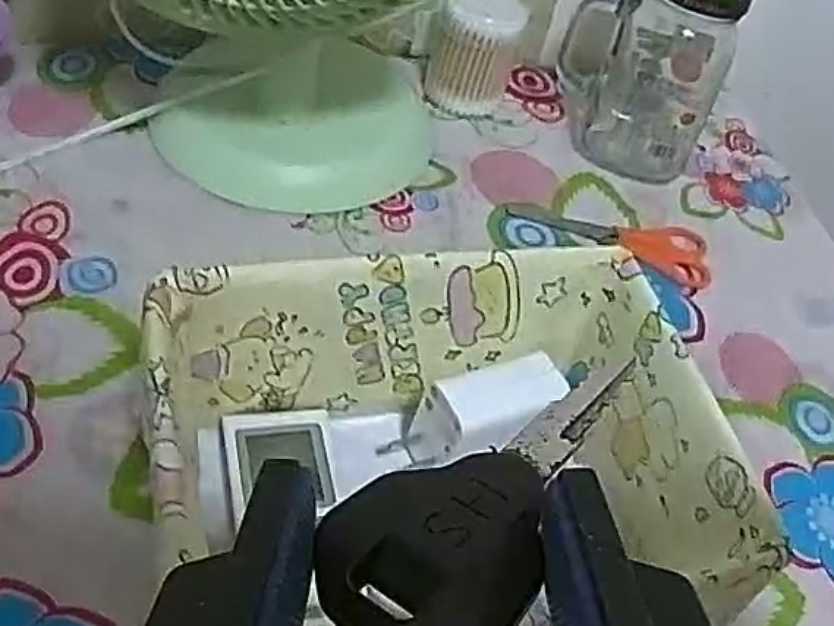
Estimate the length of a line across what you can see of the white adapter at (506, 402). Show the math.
Real span: about 7.2 cm
Endpoints: (403, 434), (569, 384)
Apparent span = sqrt((569 - 403)^2 + (434 - 384)^2) = 173 px
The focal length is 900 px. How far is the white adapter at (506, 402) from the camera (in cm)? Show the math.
Depth = focal length * real span / apparent span = 900 * 7.2 / 173 = 37.5 cm
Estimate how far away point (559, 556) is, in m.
0.100
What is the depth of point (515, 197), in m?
0.543
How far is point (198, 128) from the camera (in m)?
0.508
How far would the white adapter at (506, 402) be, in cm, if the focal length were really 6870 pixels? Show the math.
Depth = focal length * real span / apparent span = 6870 * 7.2 / 173 = 285.9 cm
